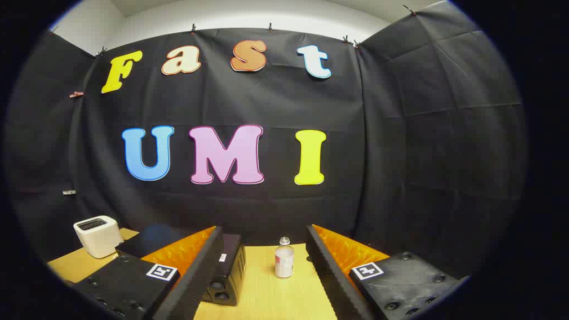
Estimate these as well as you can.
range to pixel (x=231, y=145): 817 mm
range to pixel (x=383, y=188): 868 mm
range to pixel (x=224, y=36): 777 mm
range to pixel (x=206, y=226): 800 mm
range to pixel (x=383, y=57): 773 mm
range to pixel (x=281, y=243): 485 mm
